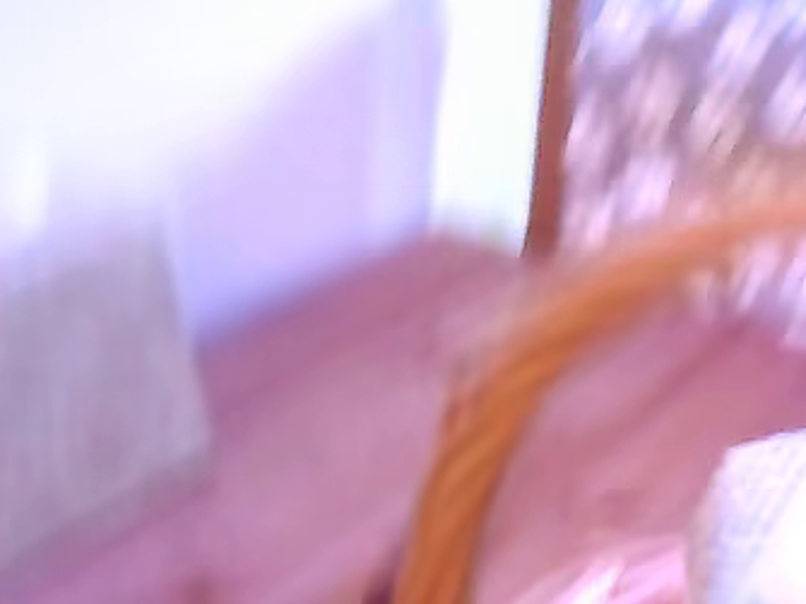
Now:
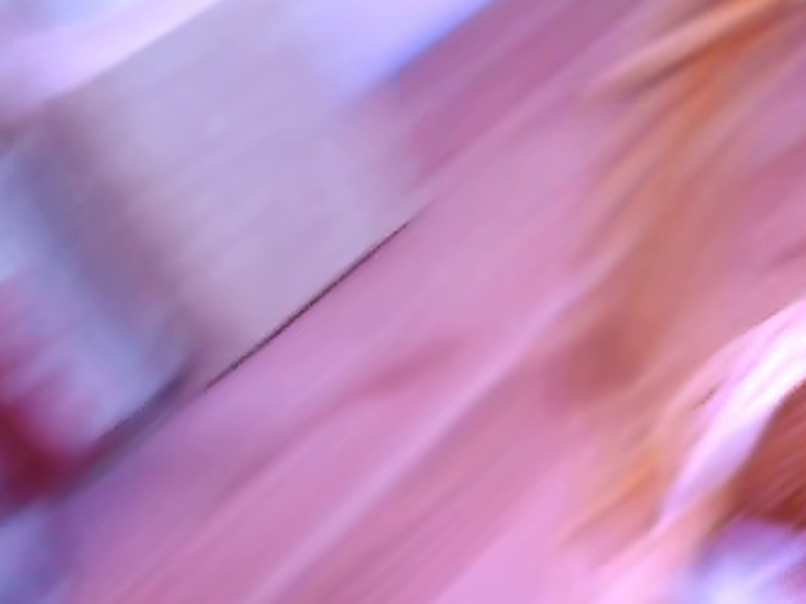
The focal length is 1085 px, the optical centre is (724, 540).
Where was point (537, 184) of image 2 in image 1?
[360, 441]
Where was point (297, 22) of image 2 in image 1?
[138, 284]
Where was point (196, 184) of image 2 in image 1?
[10, 419]
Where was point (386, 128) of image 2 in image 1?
[216, 379]
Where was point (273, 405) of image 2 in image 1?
out of view
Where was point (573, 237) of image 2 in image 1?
[389, 492]
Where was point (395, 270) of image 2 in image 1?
[205, 512]
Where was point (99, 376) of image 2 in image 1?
out of view
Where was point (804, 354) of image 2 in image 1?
out of view
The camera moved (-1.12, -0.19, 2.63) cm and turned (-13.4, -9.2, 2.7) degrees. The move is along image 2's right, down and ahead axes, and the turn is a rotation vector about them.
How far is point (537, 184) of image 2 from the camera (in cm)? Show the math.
In image 1: (360, 441)
Lens distortion: small
With the camera's turn undone = (360, 441) rotated by (13.4, 9.2, -2.7) degrees = (523, 198)
Shift in x = 523 - 537 = -14 px
Pixels from centre = 523 - 724 = -201 px
Depth = (focal length * move right - pixels from centre * move ahead) / shift = (1085 * (-1.12) - (-201) * 2.63) / (-14) = (-1215.2 - (-528.63)) / (-14) = -686.57 / (-14) = 49.0 cm
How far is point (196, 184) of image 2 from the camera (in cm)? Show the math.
In image 1: (10, 419)
Lens distortion: small
With the camera's turn undone = (10, 419) rotated by (13.4, 9.2, -2.7) degrees = (200, 202)
Shift in y = 202 - 184 = 18 px
Pixels from centre = 202 - 540 = -338 px
Depth = (focal length * move down - pixels from centre * move ahead) / shift = (1085 * (-0.19) - (-338) * 2.63) / 18 = (-206.15 - (-888.94)) / 18 = 682.79 / 18 = 37.9 cm
